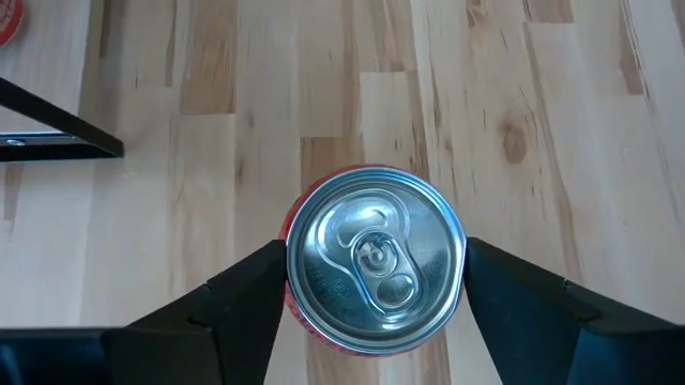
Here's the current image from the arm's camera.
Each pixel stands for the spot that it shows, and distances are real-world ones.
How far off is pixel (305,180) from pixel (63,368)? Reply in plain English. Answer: A string stretched from pixel (63,368) to pixel (305,180) would measure 20.0 cm.
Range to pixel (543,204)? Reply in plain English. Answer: Pixel (543,204) has a depth from the camera of 24.2 cm.
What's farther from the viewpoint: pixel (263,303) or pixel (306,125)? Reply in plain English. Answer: Of pixel (263,303) and pixel (306,125), the camera is farther from pixel (306,125).
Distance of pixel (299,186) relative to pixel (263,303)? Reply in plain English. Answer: The real-world distance between pixel (263,303) and pixel (299,186) is approximately 15.4 cm.
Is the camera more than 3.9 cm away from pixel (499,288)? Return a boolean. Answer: True
